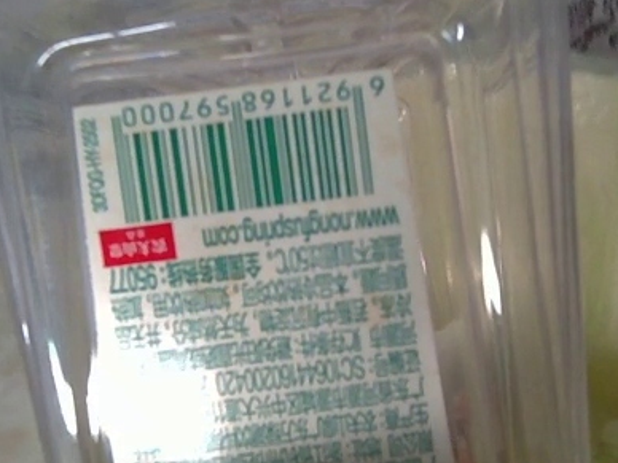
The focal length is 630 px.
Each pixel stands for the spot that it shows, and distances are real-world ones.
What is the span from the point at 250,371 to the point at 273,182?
1.9cm

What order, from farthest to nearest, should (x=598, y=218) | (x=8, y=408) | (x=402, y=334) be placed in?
(x=8, y=408)
(x=598, y=218)
(x=402, y=334)

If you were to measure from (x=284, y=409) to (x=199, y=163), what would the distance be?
2.6 cm

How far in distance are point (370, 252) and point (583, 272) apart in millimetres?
338

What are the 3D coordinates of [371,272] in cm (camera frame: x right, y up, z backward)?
(0.6, -0.4, -6.2)

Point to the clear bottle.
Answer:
(276, 285)

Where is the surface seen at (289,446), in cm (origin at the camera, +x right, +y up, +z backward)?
(-0.2, -2.2, -6.2)

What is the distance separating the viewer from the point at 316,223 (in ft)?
0.206

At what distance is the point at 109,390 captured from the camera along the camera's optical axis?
6.5 cm

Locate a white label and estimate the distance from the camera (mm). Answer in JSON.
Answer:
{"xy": [266, 365], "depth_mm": 63}

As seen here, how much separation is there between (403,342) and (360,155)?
0.063 feet

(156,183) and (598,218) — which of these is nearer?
(156,183)

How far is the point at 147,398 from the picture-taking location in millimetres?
64

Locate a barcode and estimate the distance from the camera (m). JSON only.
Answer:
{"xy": [244, 156], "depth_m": 0.063}

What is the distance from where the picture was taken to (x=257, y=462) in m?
0.062

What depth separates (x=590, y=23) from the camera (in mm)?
409

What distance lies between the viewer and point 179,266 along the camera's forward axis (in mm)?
64

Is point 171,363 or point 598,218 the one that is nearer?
point 171,363

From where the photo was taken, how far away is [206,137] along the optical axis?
63 millimetres

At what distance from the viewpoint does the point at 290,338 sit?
0.063 m

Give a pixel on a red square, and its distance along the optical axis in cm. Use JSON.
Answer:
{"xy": [158, 244], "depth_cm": 6.4}
